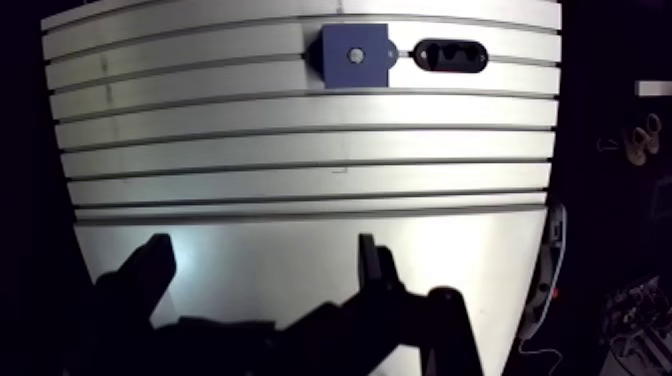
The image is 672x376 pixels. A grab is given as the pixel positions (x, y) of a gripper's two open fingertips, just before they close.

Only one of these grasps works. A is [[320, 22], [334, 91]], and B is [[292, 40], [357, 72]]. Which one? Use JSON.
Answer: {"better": "A", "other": "finger_hits_object"}

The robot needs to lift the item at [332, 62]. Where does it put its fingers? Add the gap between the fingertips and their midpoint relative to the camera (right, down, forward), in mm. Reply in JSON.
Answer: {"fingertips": [[316, 55], [391, 55]], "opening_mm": 90, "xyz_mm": [26, -172, 437]}

